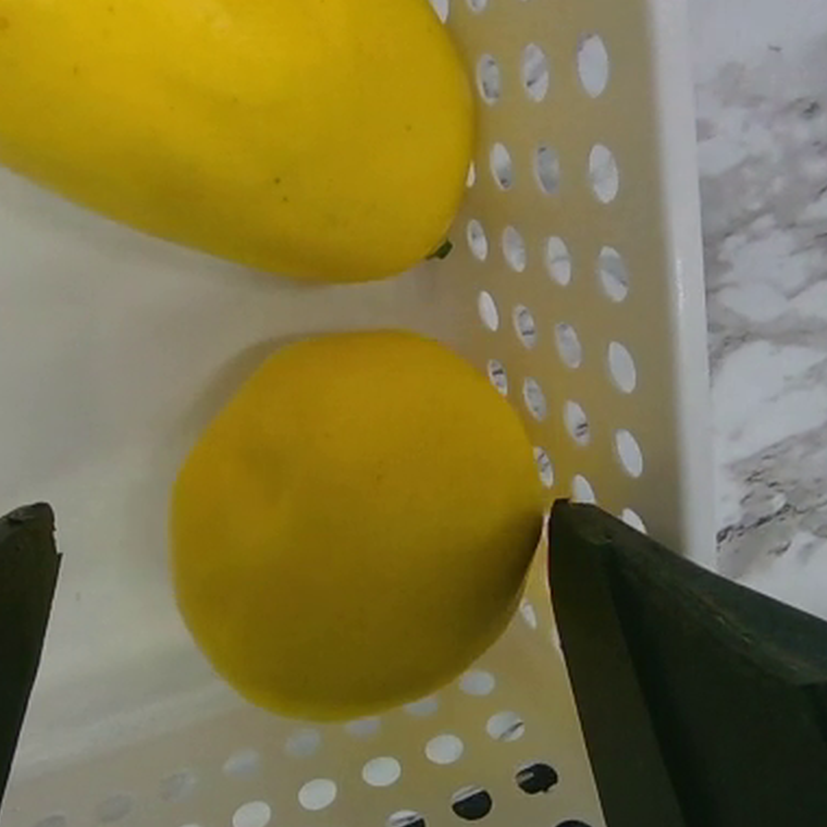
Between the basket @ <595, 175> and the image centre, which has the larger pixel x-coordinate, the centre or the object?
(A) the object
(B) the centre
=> A
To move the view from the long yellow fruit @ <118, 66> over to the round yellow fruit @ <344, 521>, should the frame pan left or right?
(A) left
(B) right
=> B
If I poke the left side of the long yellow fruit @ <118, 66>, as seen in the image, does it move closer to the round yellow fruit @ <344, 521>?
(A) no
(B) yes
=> B
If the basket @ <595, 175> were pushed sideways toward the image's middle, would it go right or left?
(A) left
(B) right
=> A
